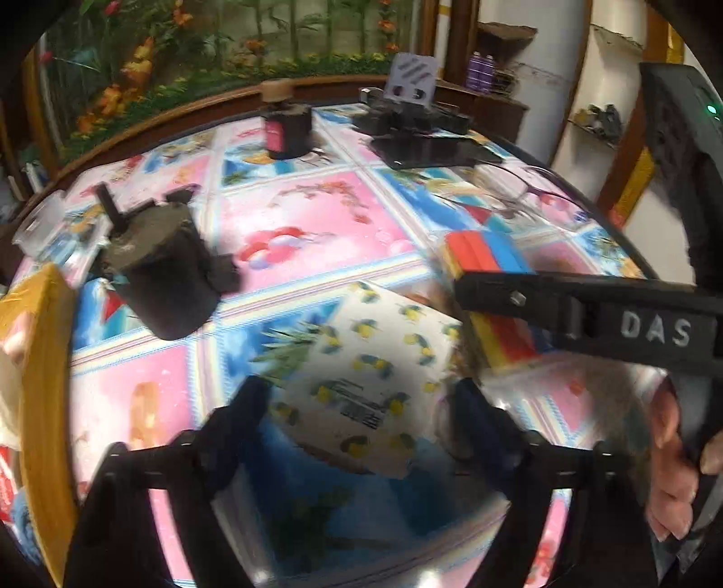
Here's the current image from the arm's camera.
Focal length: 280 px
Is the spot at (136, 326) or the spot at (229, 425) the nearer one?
the spot at (229, 425)

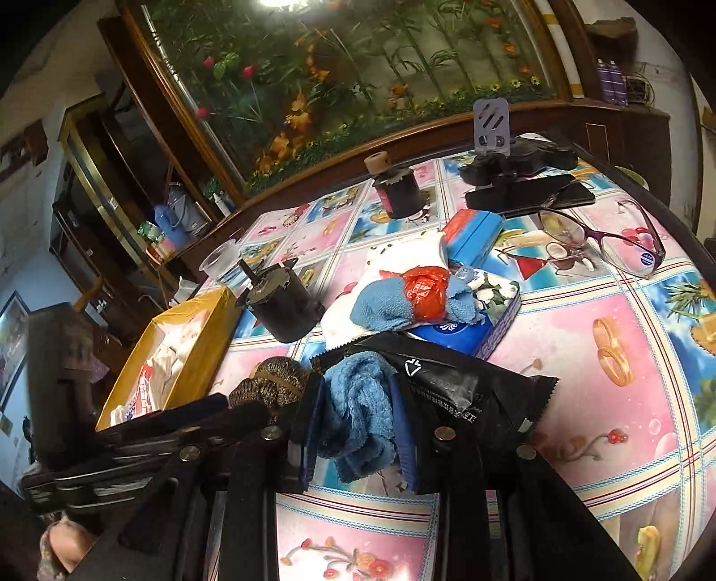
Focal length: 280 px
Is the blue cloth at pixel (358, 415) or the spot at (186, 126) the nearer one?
the blue cloth at pixel (358, 415)

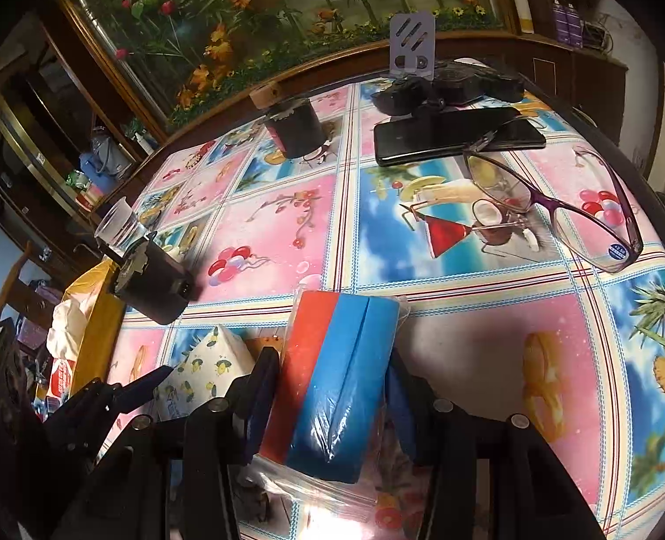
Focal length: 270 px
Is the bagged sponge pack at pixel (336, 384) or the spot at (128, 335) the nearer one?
the bagged sponge pack at pixel (336, 384)

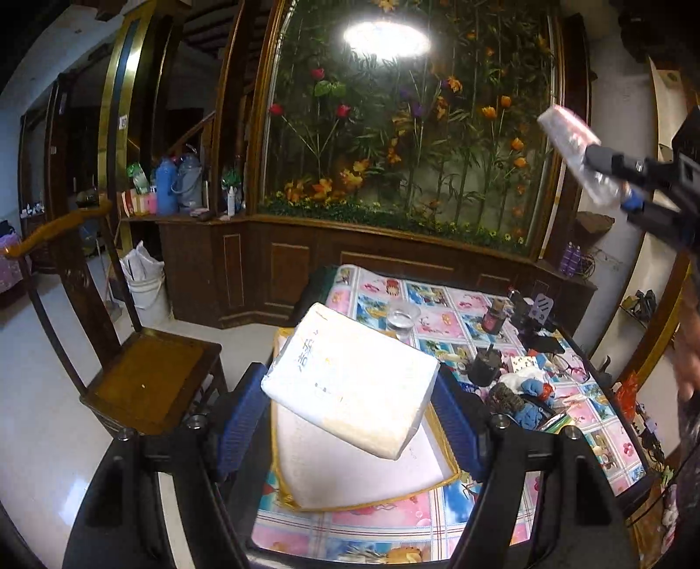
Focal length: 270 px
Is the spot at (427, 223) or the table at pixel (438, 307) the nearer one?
the table at pixel (438, 307)

